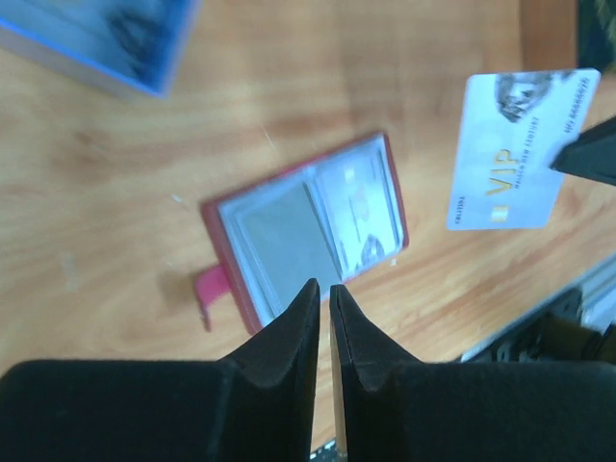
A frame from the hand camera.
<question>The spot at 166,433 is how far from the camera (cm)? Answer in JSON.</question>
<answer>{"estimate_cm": 3.0}</answer>
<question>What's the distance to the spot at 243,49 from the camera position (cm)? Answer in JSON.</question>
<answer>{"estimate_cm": 26.6}</answer>
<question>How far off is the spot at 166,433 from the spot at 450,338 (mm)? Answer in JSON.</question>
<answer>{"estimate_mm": 444}</answer>
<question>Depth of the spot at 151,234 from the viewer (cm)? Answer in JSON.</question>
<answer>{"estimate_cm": 25.5}</answer>
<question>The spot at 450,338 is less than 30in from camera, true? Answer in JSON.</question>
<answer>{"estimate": true}</answer>
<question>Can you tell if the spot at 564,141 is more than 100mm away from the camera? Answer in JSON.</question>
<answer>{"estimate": true}</answer>
